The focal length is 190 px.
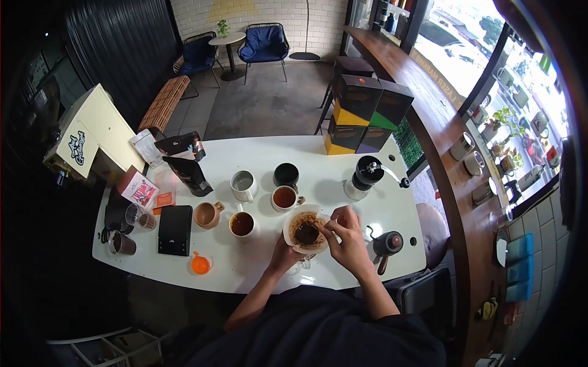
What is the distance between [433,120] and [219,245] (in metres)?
1.026

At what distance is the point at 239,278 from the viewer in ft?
1.685

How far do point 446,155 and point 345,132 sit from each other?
0.443 m

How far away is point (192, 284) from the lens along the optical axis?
0.497 metres

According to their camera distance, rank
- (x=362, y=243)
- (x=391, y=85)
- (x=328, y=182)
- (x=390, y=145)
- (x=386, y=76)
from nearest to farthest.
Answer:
(x=362, y=243), (x=391, y=85), (x=328, y=182), (x=390, y=145), (x=386, y=76)

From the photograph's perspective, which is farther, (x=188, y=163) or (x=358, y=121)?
(x=358, y=121)

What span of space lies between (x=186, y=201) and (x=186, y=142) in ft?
0.729

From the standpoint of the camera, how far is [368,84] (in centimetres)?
44.8

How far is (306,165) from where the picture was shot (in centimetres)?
70.8

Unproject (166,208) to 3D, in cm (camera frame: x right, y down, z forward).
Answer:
(-45.1, 9.6, 59.5)

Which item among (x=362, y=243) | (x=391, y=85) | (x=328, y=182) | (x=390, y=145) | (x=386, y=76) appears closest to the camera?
(x=362, y=243)

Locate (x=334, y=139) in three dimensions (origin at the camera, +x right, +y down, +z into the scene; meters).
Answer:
(0.167, -0.153, 0.642)

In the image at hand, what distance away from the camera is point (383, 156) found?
743mm

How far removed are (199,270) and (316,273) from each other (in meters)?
0.371

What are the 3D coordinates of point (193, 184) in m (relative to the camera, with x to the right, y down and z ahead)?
(-0.314, 0.004, 0.572)

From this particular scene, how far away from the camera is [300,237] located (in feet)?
1.482

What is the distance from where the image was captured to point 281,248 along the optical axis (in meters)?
0.466

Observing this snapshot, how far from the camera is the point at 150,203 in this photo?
2.026 ft

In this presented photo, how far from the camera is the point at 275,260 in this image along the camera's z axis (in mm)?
466

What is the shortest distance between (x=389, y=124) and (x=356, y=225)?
42.9cm

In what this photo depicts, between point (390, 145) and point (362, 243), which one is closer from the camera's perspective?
point (362, 243)

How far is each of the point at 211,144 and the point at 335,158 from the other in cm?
51.6

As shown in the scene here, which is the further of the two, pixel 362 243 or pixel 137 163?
pixel 137 163
